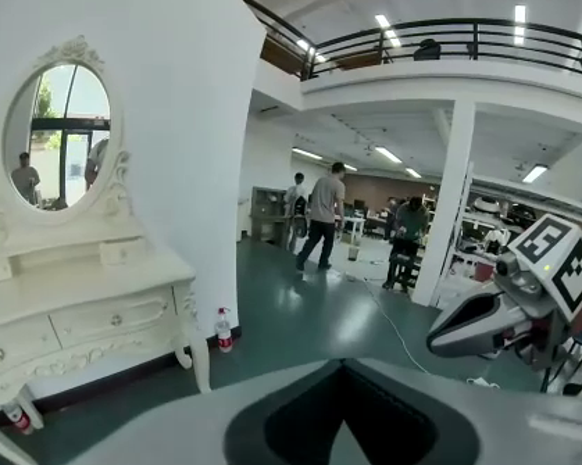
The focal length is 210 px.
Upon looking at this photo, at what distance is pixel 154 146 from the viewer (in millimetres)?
934

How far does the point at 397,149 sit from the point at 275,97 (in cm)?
315.9

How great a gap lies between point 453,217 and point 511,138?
1.879 m

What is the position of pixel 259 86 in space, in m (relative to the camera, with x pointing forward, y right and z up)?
(2.826, -0.518, 2.102)

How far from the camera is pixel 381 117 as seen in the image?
3.457m

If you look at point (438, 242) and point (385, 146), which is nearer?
point (438, 242)

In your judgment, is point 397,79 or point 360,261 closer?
point 397,79

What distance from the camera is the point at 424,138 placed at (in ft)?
11.774

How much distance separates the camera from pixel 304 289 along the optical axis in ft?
8.326

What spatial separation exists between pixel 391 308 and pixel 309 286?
106.4 cm

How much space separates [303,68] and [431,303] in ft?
13.851

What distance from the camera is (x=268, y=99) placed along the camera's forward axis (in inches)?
123.95

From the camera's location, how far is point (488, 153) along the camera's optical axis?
2.664 metres

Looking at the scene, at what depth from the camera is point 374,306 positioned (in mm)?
2175

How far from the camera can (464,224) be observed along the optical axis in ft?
6.199

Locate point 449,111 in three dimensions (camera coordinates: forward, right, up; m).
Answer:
(2.256, 2.090, 1.792)

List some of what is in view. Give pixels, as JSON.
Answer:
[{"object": "table", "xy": [65, 325]}]

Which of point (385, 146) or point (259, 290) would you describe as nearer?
point (259, 290)
